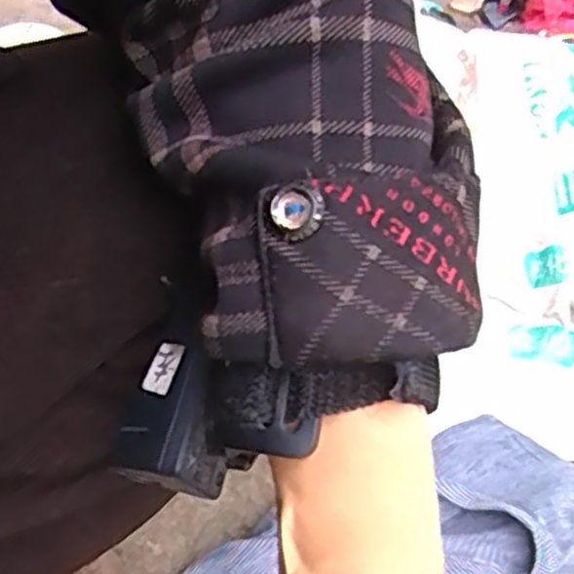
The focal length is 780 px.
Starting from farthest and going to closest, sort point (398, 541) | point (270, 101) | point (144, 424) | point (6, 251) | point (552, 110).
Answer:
point (552, 110) > point (6, 251) > point (144, 424) > point (270, 101) > point (398, 541)

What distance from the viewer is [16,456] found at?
1.084 feet

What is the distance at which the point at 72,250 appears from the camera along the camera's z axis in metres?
0.264

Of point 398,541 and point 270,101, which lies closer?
point 398,541

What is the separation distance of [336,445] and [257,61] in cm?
9.8

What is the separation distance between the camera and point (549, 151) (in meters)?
0.775

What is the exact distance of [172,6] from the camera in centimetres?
20.9

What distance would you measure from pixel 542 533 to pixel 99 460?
1.003ft

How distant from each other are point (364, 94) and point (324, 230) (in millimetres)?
44

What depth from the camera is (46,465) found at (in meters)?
0.333

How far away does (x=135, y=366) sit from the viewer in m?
0.286

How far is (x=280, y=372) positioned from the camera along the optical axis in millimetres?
188

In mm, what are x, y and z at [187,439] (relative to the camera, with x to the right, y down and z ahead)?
(-28, 44, 224)

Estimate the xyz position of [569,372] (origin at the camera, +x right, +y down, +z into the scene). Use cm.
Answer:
(24.2, 7.3, 65.2)

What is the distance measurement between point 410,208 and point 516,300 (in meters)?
0.512

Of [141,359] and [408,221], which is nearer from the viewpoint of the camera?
[408,221]

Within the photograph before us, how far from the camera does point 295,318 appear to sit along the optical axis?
0.595 feet

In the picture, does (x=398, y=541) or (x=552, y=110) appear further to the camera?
(x=552, y=110)

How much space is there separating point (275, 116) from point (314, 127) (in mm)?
11

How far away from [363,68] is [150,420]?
11.8cm

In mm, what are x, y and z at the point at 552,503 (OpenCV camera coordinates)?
(185, 151, 529)

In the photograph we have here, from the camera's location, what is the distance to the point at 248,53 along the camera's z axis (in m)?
0.200

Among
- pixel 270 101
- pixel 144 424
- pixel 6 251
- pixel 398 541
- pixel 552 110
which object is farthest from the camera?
pixel 552 110
